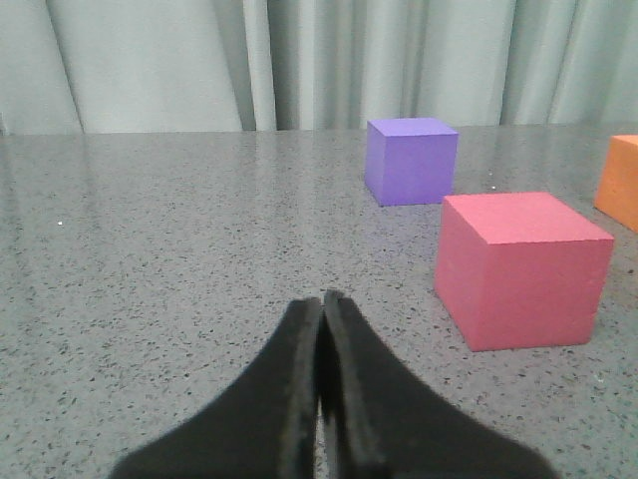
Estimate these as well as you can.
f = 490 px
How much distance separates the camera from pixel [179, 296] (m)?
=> 0.281 m.
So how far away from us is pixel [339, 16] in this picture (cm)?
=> 63.1 cm.
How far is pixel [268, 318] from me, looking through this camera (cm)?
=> 26.3 cm.
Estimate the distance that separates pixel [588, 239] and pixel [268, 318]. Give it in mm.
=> 160 mm.
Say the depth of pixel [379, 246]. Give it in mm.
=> 339 mm.
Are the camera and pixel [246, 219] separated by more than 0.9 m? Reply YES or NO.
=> NO.
